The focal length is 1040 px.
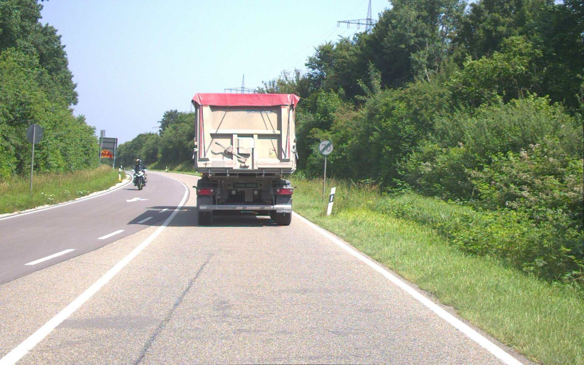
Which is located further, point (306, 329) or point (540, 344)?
point (306, 329)

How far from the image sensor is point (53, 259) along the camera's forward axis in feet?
55.6

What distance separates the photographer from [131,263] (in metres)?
16.4

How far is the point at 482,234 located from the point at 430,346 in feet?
35.7

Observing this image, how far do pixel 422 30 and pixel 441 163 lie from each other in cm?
3796

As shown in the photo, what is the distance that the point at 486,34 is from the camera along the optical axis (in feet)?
194

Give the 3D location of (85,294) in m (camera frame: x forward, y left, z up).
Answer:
(12.53, 2.46, -1.38)

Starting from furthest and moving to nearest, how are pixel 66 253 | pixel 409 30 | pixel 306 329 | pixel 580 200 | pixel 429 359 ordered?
1. pixel 409 30
2. pixel 580 200
3. pixel 66 253
4. pixel 306 329
5. pixel 429 359

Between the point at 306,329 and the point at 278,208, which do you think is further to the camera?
the point at 278,208

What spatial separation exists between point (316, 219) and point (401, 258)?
1393 centimetres

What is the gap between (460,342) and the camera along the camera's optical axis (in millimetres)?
9294

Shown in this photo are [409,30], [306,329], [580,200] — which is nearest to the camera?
[306,329]

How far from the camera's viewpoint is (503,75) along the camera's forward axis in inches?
1726

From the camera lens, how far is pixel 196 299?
12.1 meters

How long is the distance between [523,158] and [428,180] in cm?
1013

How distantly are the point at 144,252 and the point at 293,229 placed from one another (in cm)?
807

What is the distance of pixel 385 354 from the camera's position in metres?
8.80

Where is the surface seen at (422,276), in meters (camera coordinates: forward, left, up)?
(14.86, -1.89, -1.38)

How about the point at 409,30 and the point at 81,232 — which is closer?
the point at 81,232

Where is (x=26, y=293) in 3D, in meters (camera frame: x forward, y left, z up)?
(12.59, 3.19, -1.37)

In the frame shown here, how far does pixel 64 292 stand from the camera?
12730mm

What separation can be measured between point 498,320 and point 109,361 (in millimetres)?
4103

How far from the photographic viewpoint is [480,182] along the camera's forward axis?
30895mm
